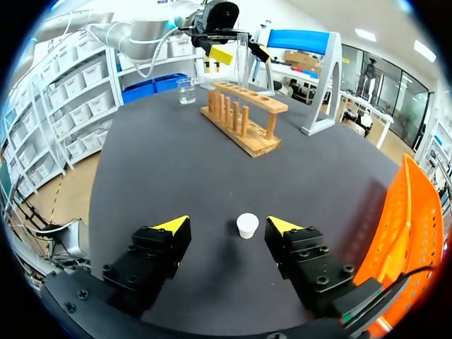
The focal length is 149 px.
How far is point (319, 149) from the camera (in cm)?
27.3
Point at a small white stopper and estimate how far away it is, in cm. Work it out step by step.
Location: (246, 226)
Opposite edges: (236, 226), (258, 226)
Apparent size = 258 - 236 = 22 px
Physical size: about 2.1 cm
Depth = focal length * physical size / apparent size = 149 * 2.1 / 22 = 14.2 cm
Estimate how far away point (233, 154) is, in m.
0.26
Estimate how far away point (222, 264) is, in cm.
12.9
